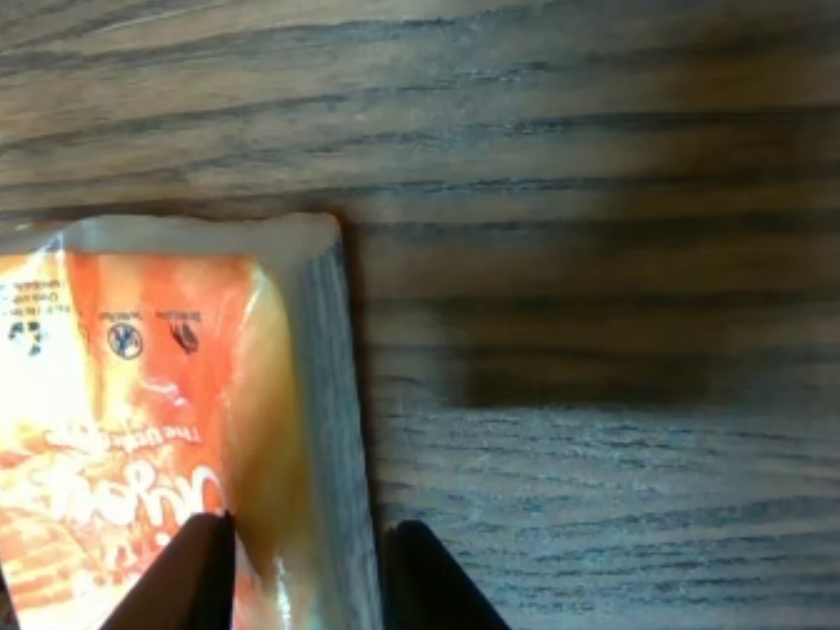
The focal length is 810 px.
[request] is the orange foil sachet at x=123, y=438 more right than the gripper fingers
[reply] No
